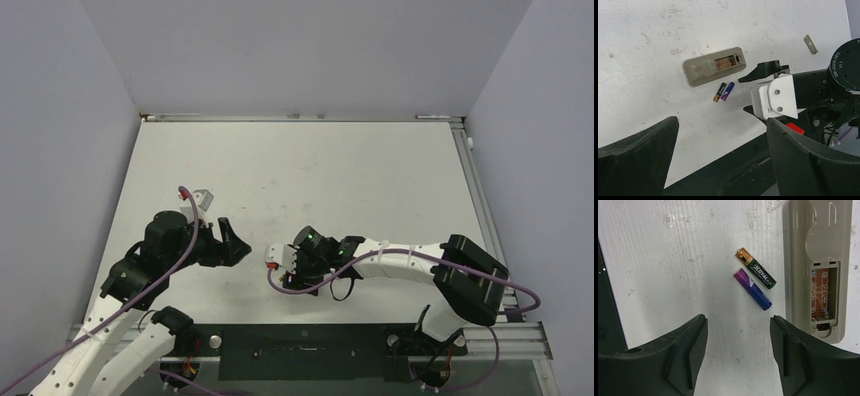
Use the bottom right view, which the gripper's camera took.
Is the remote control located at column 817, row 261 more than 80 millimetres from where the picture was taken? True or false? true
Checking: how far is the surface at column 659, row 257 from my camera right now? about 156 millimetres
Tell me which of the surface at column 784, row 343 and the surface at column 848, row 286 sits nearer to the lens. the surface at column 784, row 343
If I'm looking through this camera, how far away is the surface at column 854, row 232? about 147 millimetres
